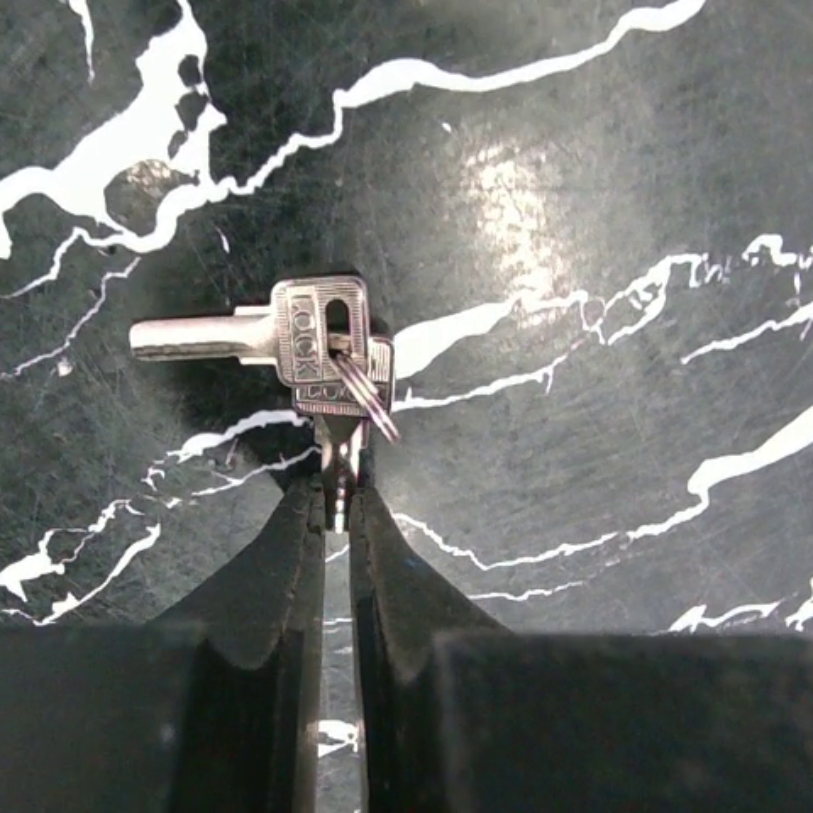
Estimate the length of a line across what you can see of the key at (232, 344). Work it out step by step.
True size: about 4.0 cm
Opposite edges: (143, 360), (369, 320)
Apparent size = sqrt((369 - 143)^2 + (360 - 320)^2) = 230 px
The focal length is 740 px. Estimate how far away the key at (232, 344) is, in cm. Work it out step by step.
Depth = focal length * true size / apparent size = 740 * 4.0 / 230 = 12.9 cm
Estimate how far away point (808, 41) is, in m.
0.106
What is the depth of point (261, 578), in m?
0.093
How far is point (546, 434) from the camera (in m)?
0.144
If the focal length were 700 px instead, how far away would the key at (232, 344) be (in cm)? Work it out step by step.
Depth = focal length * true size / apparent size = 700 * 4.0 / 230 = 12.2 cm
